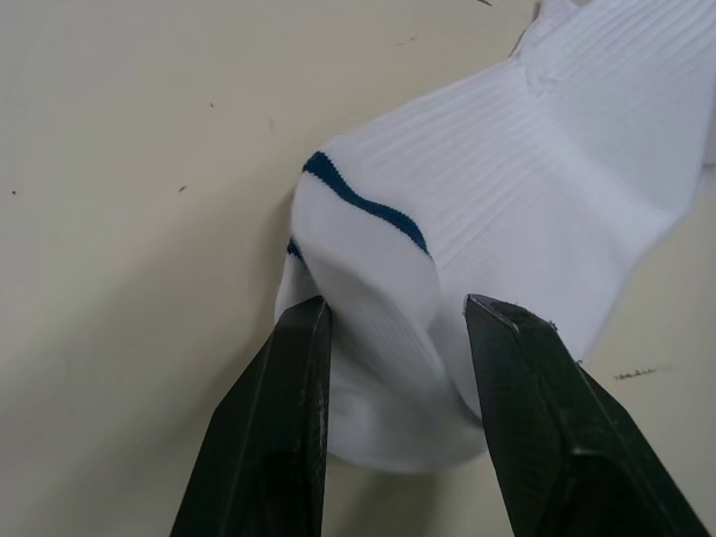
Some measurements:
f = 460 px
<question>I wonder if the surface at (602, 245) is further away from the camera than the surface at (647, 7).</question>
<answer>No</answer>
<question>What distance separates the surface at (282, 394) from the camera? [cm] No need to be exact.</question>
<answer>About 6 cm</answer>
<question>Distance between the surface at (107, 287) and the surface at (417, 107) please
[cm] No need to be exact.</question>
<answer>About 9 cm</answer>
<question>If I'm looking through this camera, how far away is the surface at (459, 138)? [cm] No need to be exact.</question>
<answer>About 13 cm</answer>
